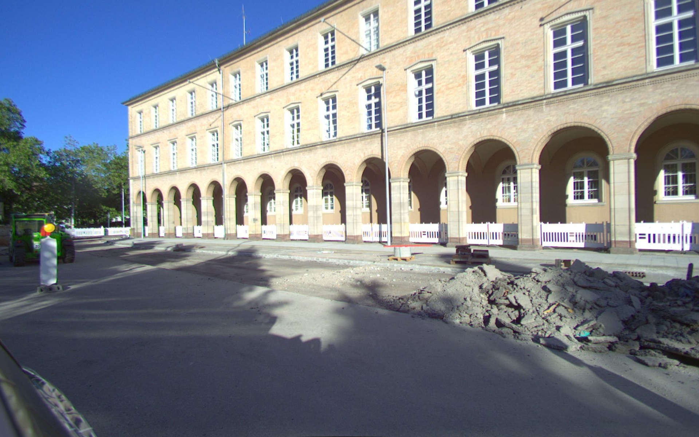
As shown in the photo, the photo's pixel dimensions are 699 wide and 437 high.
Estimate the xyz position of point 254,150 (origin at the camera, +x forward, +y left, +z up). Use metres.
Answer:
(25.94, 6.38, 4.66)

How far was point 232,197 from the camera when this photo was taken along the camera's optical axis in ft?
93.1

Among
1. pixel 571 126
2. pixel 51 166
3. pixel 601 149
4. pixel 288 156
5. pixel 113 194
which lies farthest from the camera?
pixel 113 194

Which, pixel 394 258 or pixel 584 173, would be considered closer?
pixel 394 258

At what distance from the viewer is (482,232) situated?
16.7 m

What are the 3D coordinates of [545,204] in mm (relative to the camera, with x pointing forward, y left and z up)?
(16922, -9379, 556)

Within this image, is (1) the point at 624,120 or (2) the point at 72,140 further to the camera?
(2) the point at 72,140

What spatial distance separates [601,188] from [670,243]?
12.3ft

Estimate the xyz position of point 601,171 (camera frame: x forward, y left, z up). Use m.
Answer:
(15.58, -11.06, 1.91)

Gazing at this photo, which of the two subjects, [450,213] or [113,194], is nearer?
[450,213]

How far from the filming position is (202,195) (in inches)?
1417

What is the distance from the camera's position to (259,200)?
87.2 ft

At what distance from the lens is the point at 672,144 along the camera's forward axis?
46.3 ft

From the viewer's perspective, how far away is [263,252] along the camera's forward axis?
18.9 metres

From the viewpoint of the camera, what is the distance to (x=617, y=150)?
41.5 feet

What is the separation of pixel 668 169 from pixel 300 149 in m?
17.9

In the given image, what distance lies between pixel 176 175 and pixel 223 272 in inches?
919

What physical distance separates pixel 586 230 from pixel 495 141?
592 centimetres

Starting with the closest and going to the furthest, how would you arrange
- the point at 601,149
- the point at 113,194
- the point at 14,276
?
the point at 14,276
the point at 601,149
the point at 113,194

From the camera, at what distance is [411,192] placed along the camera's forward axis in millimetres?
21468

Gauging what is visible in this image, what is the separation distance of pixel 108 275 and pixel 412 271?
9.43 metres

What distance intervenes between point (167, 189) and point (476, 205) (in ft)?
89.5

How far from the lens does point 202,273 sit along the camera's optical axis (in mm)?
12436
